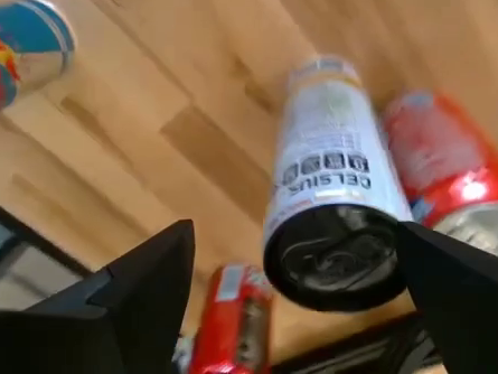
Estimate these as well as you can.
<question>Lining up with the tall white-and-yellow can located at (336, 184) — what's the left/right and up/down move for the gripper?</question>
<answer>right 1.2 cm, up 0.9 cm</answer>
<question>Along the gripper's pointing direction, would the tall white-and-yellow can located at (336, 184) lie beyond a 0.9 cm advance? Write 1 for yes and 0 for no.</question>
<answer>1</answer>
